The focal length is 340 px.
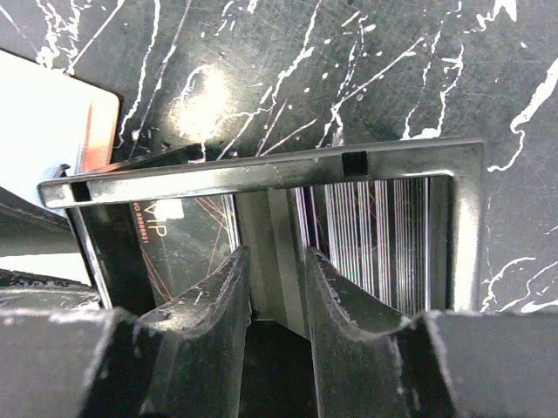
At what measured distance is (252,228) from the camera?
0.620 feet

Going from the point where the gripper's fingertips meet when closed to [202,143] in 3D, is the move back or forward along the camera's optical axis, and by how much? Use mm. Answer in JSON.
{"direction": "forward", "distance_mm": 33}

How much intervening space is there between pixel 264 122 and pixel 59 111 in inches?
4.58

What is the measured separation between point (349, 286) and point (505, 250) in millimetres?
122

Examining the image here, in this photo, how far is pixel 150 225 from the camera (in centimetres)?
20.0

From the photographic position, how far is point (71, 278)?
22.4 cm

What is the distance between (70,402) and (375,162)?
3.51 inches

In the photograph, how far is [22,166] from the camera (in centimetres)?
20.4

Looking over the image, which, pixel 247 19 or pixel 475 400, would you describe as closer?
pixel 475 400

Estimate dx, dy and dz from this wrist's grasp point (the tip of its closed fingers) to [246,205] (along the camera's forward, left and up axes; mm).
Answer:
(36, 18, 24)

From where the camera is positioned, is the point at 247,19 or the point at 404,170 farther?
the point at 247,19

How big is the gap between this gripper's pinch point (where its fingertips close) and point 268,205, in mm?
40

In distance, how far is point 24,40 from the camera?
0.180 meters

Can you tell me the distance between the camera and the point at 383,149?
0.323ft

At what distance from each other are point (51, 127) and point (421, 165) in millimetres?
199

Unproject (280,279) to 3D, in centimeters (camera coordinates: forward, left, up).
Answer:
(19.6, 0.1, -3.8)

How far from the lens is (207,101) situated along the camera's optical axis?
175 millimetres

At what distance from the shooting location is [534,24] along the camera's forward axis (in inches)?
5.61

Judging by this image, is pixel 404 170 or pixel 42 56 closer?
pixel 404 170

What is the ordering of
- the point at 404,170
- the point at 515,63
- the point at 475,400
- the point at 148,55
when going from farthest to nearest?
the point at 148,55, the point at 515,63, the point at 404,170, the point at 475,400

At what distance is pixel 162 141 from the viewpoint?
185mm

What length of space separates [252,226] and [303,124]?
61 millimetres

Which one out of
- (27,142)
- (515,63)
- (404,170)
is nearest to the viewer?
(404,170)

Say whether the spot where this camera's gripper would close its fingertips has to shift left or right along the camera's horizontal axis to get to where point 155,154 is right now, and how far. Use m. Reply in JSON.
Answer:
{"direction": "left", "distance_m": 0.063}

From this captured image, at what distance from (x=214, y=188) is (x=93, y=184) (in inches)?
1.65

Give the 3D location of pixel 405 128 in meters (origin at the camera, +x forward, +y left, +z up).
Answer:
(0.163, -0.059, 0.041)

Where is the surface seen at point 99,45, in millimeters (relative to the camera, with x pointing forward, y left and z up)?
(175, 94, 86)
